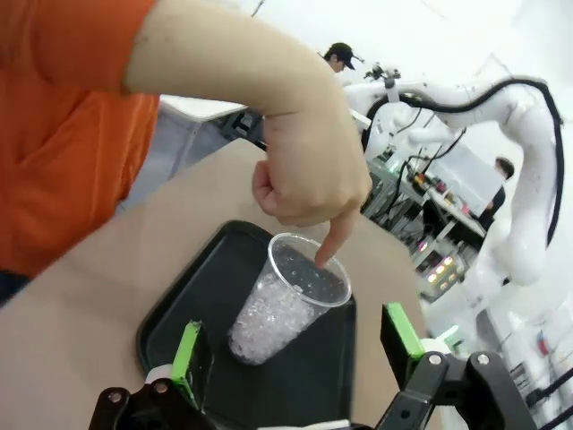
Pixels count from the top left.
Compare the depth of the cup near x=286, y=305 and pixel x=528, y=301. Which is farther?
pixel x=528, y=301

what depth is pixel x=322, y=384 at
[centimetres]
39.5 centimetres

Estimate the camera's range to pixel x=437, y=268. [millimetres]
2792 millimetres

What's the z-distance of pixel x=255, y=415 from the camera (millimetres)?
311 millimetres

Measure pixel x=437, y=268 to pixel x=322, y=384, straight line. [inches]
107.2 inches

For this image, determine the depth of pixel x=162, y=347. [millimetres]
313 millimetres

